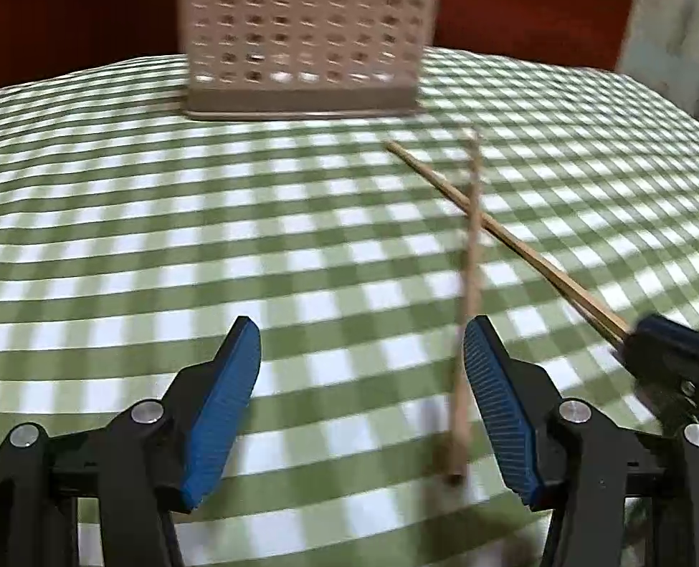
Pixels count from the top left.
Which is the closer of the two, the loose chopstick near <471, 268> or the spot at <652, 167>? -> The loose chopstick near <471, 268> is closer.
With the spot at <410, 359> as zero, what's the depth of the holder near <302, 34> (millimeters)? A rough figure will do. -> The holder near <302, 34> is farther by 96 millimeters.
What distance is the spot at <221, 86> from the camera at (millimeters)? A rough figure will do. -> Depth: 285 millimeters.
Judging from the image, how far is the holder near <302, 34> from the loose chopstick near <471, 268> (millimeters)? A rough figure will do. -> Close to 194 millimeters.
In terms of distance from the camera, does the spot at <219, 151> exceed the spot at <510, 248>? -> Yes.
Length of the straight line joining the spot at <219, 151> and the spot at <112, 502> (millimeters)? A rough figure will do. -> Estimated: 246 millimeters.
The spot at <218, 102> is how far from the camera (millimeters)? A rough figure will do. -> Maybe 295 millimeters.
